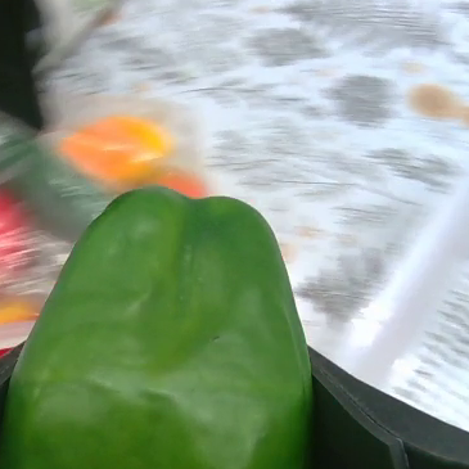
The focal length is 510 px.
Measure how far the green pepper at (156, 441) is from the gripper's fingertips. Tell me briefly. About 5.8 cm from the green pepper at (156, 441).
